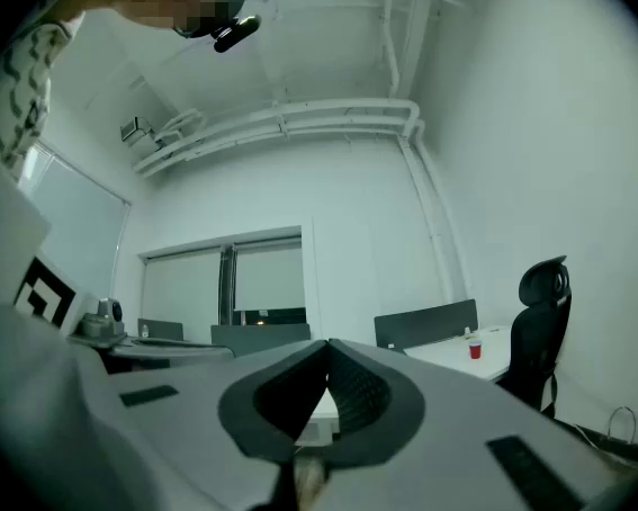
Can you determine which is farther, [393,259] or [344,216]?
[344,216]

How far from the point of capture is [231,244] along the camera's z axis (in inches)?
64.92

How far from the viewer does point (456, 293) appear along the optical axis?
43.86 inches

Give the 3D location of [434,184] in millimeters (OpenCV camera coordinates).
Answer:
(1119, -708, 1384)

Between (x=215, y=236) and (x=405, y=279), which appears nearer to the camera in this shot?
(x=405, y=279)

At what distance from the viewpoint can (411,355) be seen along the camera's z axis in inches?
34.18

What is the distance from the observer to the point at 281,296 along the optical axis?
1.462 metres

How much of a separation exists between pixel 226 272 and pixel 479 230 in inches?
88.82

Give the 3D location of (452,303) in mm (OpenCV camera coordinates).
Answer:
(972, 350, 1008)

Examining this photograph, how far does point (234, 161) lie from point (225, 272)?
1.301 metres

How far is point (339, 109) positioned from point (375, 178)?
863 mm

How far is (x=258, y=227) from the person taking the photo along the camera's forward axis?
1.483m

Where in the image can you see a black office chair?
[542, 322]

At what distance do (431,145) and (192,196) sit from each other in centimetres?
273.8

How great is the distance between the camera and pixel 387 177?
149.2 cm

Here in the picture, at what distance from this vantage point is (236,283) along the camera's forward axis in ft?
5.107

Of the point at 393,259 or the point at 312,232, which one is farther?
the point at 312,232

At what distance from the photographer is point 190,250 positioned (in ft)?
5.533
